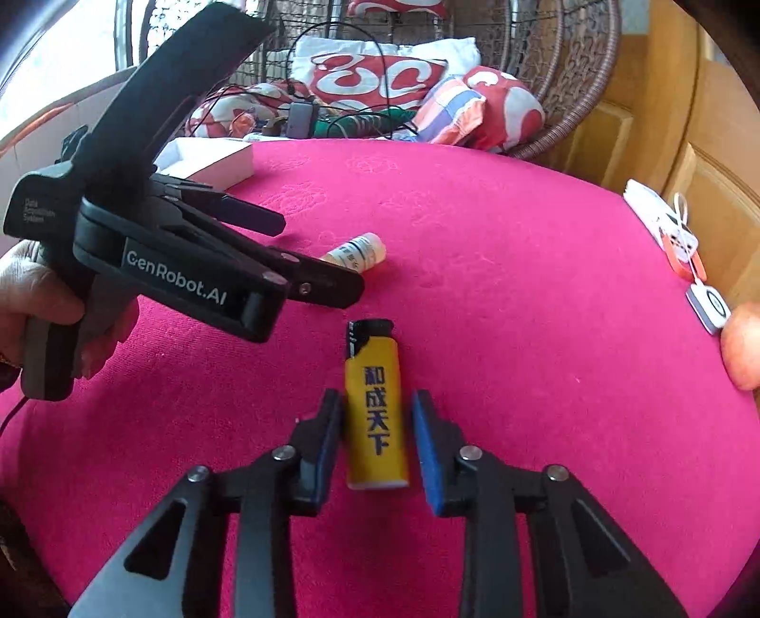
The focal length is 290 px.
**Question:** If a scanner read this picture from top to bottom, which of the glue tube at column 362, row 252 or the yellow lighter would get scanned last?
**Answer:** the yellow lighter

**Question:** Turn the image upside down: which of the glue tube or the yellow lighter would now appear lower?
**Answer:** the glue tube

